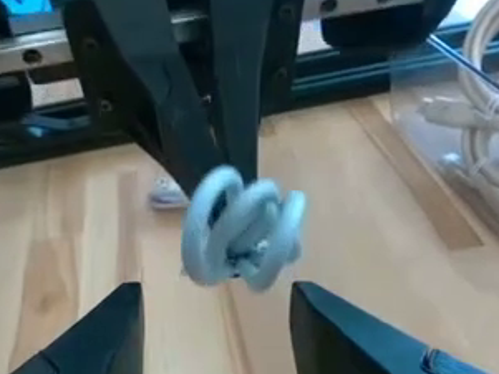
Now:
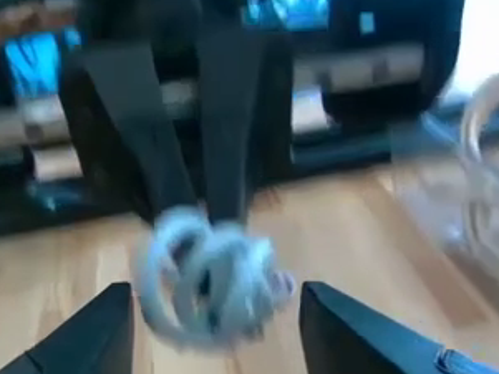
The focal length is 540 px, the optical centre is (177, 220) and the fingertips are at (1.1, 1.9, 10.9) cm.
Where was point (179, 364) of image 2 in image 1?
[174, 289]
